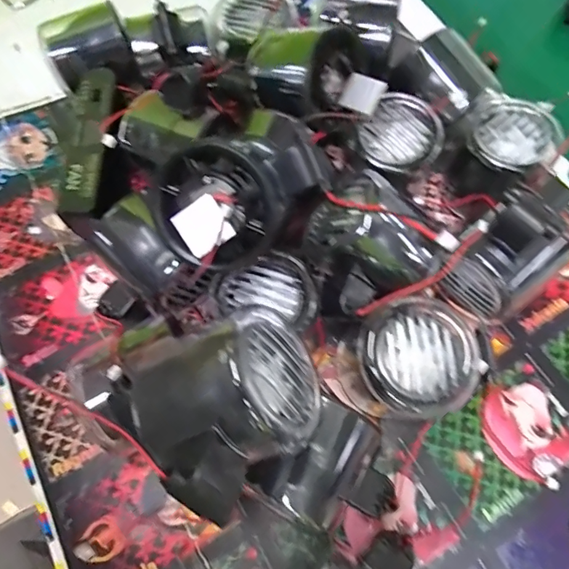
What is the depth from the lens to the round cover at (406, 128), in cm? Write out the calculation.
Opposite edges: (357, 133), (444, 133)
Physical span across the line of sight ≈ 5.2 cm
Apparent span = 444 - 357 = 87 px
Focal length ≈ 440 px
Distance = focal length × physical span / apparent span = 440 × 5.2 / 87 = 26.3 cm
